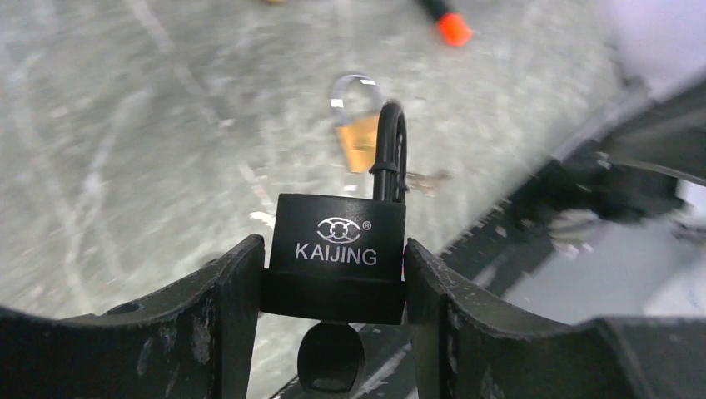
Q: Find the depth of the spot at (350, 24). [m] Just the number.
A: 0.388
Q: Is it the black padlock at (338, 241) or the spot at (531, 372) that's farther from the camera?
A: black padlock at (338, 241)
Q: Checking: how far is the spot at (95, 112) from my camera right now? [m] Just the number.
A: 0.296
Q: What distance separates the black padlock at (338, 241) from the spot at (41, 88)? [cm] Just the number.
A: 29.9
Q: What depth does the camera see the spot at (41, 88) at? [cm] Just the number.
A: 28.1
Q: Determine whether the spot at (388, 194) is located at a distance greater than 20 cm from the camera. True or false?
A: False
